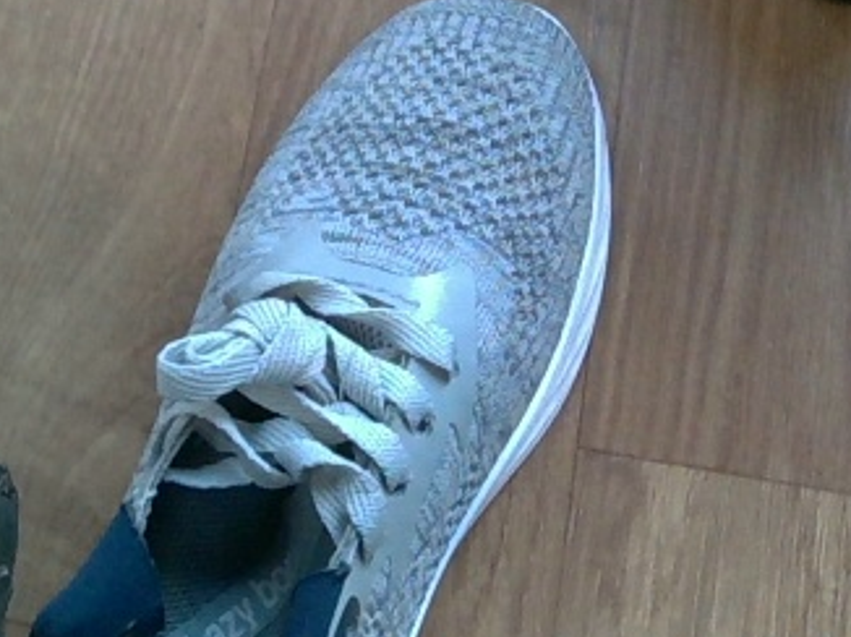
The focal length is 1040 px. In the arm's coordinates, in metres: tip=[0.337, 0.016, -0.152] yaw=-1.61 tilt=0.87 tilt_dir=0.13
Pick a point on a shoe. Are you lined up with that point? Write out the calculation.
Shoe: at (382, 348)
Going straight down, the gripper lands at: (522, 576)
Offset right in the image ≈ -0.024 m
Offset up in the image ≈ 0.041 m
Image right, in the arm's axes = (cos(yaw), sin(yaw)) = (cos(-1.61), sin(-1.61)) = (-0.039, -0.999)
Image up, in the arm's axes = (-sin(yaw), cos(yaw)) = (0.999, -0.039)
Move = offset right * image right + offset up * image up = -0.024 * (-0.039, -0.999) + 0.041 * (0.999, -0.039) = (0.042, 0.022) m
New position = tip + move = (0.337, 0.016) + (0.042, 0.022) = (0.379, 0.038) m
Length of the move = sqrt(0.042^2 + 0.022^2) = 0.047 m
Lined up (within 0.02 m)? 0.047 >= 0.02, so no
